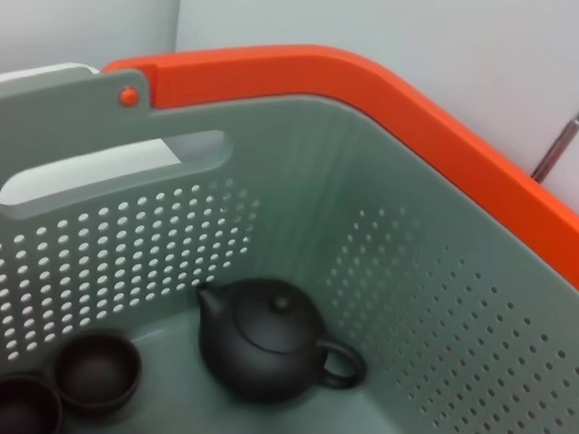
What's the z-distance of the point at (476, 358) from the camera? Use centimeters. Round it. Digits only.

32

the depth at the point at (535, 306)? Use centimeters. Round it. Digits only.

28

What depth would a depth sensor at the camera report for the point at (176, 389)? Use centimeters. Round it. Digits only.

37

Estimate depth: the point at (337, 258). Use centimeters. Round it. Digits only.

38

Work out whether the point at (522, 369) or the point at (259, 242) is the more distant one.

point at (259, 242)

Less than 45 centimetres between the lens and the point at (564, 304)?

Yes

